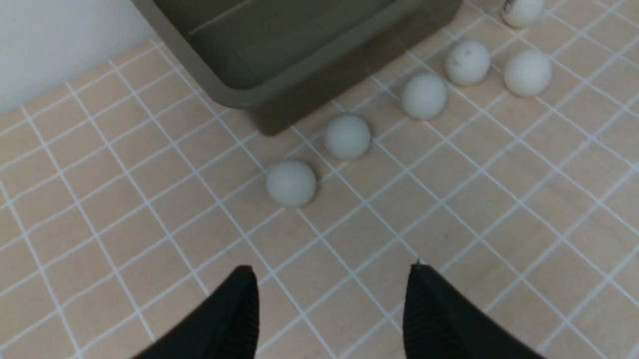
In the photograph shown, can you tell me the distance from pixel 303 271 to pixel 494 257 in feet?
0.48

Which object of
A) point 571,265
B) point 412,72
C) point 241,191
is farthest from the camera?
point 412,72

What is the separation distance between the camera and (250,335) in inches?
4.14

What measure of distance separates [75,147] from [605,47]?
520 mm

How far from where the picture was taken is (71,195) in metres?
0.40

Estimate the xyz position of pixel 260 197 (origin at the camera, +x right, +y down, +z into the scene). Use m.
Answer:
(-0.052, 0.011, 0.387)

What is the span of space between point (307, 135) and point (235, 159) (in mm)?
70

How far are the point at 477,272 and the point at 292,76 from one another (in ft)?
0.66

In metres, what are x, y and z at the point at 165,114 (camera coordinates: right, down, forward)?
(-0.152, -0.069, 0.441)

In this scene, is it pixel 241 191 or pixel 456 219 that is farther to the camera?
pixel 241 191

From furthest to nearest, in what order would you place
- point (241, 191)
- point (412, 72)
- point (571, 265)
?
point (412, 72)
point (241, 191)
point (571, 265)

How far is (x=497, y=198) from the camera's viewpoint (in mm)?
372

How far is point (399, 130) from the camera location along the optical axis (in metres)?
0.41

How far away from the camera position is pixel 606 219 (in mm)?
356

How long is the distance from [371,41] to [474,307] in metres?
0.32

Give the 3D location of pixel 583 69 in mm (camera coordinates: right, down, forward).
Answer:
(250, -111, 432)

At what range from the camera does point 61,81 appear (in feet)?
1.56

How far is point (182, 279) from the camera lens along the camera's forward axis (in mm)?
354

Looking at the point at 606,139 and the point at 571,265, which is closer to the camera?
the point at 571,265

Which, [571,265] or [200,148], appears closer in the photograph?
[571,265]

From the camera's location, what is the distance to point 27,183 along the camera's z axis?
16.19 inches

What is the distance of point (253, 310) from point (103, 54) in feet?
1.52

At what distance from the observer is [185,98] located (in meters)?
0.45
